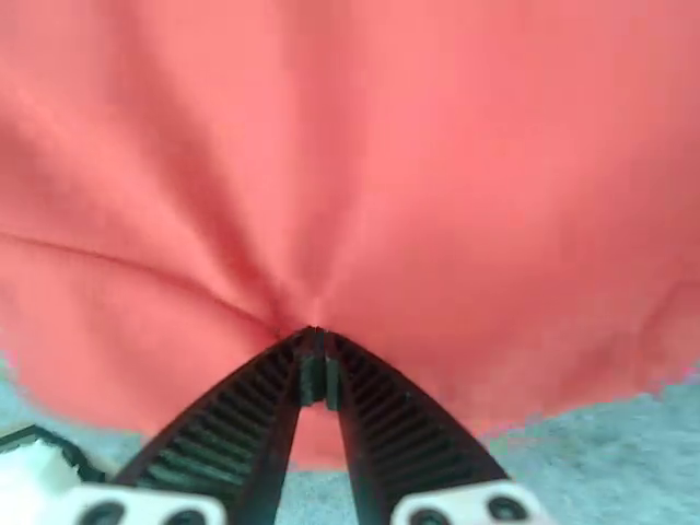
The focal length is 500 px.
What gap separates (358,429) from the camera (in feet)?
0.314

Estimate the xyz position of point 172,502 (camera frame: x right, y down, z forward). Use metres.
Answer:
(-0.025, 0.035, 0.071)

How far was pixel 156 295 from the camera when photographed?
0.141 m

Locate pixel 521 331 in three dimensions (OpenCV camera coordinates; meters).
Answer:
(0.044, 0.018, 0.126)

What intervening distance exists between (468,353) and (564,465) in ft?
0.186

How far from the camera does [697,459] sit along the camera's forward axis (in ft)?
0.464

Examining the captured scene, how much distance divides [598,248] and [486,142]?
0.036 meters

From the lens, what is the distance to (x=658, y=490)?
152mm

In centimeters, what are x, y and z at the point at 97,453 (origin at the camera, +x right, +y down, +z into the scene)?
(-10.2, 8.0, 20.6)

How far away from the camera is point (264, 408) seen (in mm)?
100

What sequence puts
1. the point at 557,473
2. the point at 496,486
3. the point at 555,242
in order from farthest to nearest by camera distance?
the point at 557,473, the point at 555,242, the point at 496,486

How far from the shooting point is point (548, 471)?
0.156m

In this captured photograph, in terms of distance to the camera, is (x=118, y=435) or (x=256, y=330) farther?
(x=118, y=435)

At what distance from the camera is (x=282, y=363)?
11.7cm

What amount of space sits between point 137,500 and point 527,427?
0.110m

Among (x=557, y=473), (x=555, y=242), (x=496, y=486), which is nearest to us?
(x=496, y=486)

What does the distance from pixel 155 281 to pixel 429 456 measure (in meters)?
0.090

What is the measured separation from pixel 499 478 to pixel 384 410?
2.6cm

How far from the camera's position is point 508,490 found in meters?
0.075

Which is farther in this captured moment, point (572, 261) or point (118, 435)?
point (118, 435)

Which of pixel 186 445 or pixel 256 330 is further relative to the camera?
pixel 256 330

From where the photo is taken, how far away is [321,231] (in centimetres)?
12.4

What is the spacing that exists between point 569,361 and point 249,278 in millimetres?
86
